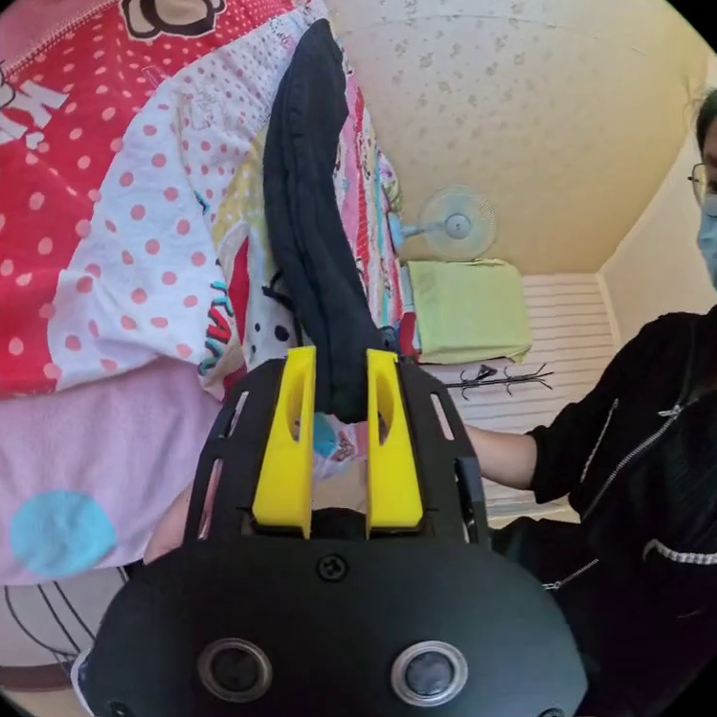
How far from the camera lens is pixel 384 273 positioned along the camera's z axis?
1259 mm

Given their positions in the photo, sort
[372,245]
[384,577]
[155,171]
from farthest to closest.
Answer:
[372,245] → [155,171] → [384,577]

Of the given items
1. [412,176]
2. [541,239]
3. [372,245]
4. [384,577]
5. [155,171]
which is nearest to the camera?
[384,577]

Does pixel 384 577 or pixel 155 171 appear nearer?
pixel 384 577

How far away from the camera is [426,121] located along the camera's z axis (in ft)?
4.369

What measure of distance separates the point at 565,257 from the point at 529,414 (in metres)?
1.997

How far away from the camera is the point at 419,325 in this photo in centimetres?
277.5

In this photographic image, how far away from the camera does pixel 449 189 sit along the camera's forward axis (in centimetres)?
190.5

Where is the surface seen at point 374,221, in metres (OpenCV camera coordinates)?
(0.082, -0.653, 1.195)

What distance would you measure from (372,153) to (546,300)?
294.7 centimetres

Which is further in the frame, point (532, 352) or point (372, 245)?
point (532, 352)

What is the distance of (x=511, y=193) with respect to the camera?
73.95 inches

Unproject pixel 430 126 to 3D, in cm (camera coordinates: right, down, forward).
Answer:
(50.0, -154.1, 137.4)

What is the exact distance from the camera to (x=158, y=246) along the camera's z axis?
0.455 ft

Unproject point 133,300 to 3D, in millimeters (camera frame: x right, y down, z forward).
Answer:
(-136, -35, 126)

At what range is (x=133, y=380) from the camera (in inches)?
5.37

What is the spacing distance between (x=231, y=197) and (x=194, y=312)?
17.4cm

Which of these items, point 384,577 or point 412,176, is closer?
point 384,577

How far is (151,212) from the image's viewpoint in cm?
12.9

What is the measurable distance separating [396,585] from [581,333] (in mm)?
4118

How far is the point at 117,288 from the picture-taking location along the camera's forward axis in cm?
11.6

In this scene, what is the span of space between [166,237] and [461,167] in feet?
7.485

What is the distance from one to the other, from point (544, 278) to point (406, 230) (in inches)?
97.27
